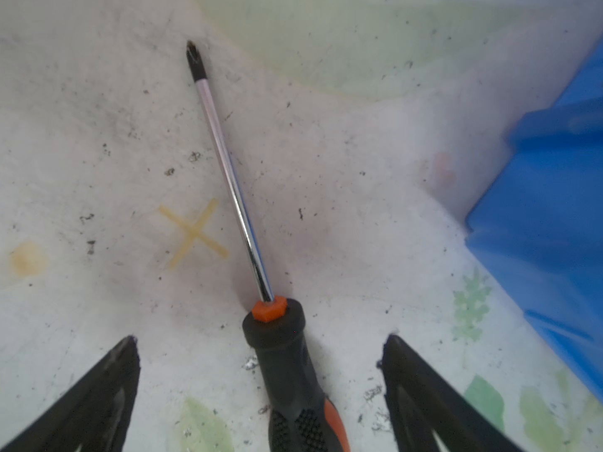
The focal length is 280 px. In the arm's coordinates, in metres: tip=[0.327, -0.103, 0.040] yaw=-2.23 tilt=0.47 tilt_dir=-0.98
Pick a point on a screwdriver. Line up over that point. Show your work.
Screwdriver: at (288, 382)
Going straight down, the gripper lands at: (254, 329)
Offset right in the image ~ 0.014 m
Offset up in the image ~ -0.020 m
Image right, in the arm's axes = (cos(yaw), sin(yaw)) = (cos(-2.23), sin(-2.23)) = (-0.612, -0.790)
Image up, in the arm's axes = (-sin(yaw), cos(yaw)) = (0.790, -0.612)
Move = offset right * image right + offset up * image up = 0.014 * (-0.612, -0.790) + (-0.020) * (0.790, -0.612) = (-0.024, 0.001) m
Target = tip + move = (0.327, -0.103) + (-0.024, 0.001) = (0.303, -0.102) m
Distance to move = sqrt((-0.024)**2 + 0.001**2) = 0.024 m
Lined up already (within 0.02 m)? 0.024 >= 0.02, so no
